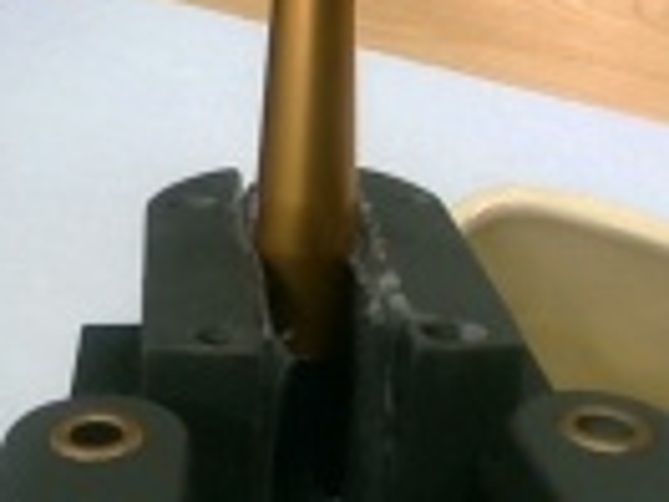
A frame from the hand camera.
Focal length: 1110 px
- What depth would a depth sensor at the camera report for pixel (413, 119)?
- 44.2 centimetres from the camera.
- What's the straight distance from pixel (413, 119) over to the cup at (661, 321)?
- Best guess: 20.8 centimetres.
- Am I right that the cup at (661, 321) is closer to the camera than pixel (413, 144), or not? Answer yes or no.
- Yes
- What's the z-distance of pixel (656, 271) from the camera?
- Its depth is about 24.0 centimetres.
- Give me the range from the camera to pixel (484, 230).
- It's 25.1 centimetres away.
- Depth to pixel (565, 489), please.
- That's 7.1 centimetres.
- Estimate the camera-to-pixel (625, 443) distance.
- Maybe 7.7 centimetres.
